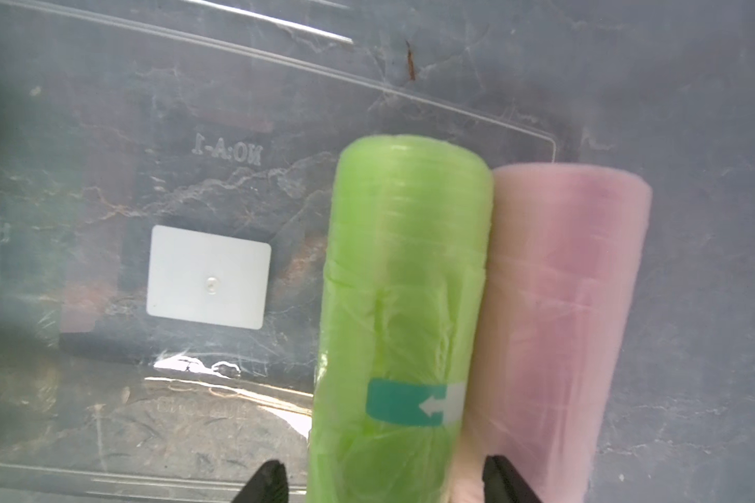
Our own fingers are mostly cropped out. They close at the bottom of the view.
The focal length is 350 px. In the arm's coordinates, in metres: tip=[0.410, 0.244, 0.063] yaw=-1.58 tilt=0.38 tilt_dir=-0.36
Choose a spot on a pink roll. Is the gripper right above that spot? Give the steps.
Pink roll: pixel (571, 212)
Where the gripper would land: (384, 488)
Error right in the picture ≈ 0.053 m
Error up in the picture ≈ 0.070 m
Picture right, in the arm's axes = (cos(yaw), sin(yaw)) = (cos(-1.58), sin(-1.58)) = (-0.009, -1.000)
Picture up, in the arm's axes = (-sin(yaw), cos(yaw)) = (1.000, -0.009)
Move = error right × picture right + error up × picture up = 0.053 × (-0.009, -1.000) + 0.070 × (1.000, -0.009) = (0.070, -0.054) m
Goal = tip + move = (0.410, 0.244) + (0.070, -0.054) = (0.480, 0.190) m
Length of the move = √(0.070² + (-0.054)²) = 0.088 m
Lined up (within 0.02 m)? 0.088 ≥ 0.02, so no
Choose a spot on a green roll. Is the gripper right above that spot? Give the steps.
Green roll: pixel (412, 199)
Where the gripper would land: (384, 488)
Error right in the picture ≈ 0.007 m
Error up in the picture ≈ 0.073 m
Picture right, in the arm's axes = (cos(yaw), sin(yaw)) = (cos(-1.58), sin(-1.58)) = (-0.009, -1.000)
Picture up, in the arm's axes = (-sin(yaw), cos(yaw)) = (1.000, -0.009)
Move = error right × picture right + error up × picture up = 0.007 × (-0.009, -1.000) + 0.073 × (1.000, -0.009) = (0.073, -0.008) m
Goal = tip + move = (0.410, 0.244) + (0.073, -0.008) = (0.483, 0.236) m
Length of the move = √(0.073² + (-0.008)²) = 0.073 m
Lined up (within 0.02 m)? 0.073 ≥ 0.02, so no
